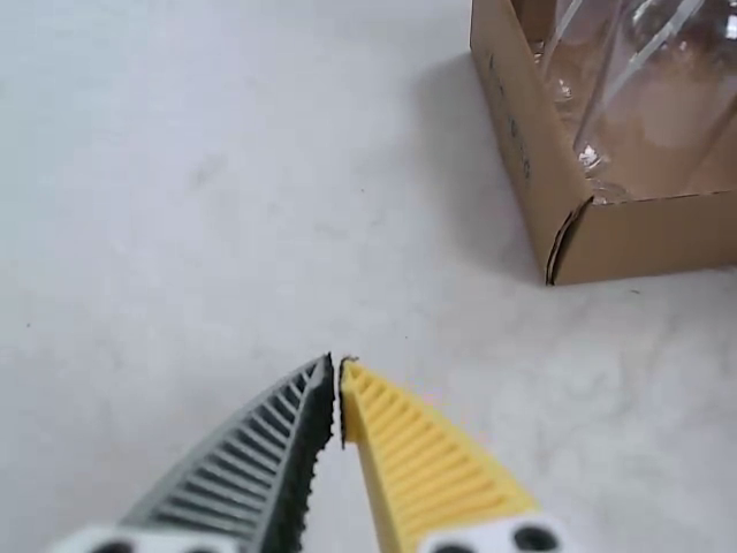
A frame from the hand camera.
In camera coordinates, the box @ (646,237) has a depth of eighteen centimetres.
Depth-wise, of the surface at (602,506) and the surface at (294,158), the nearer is the surface at (602,506).
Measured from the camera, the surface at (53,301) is twenty-two centimetres away.
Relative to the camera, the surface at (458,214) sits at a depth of twenty-two centimetres.
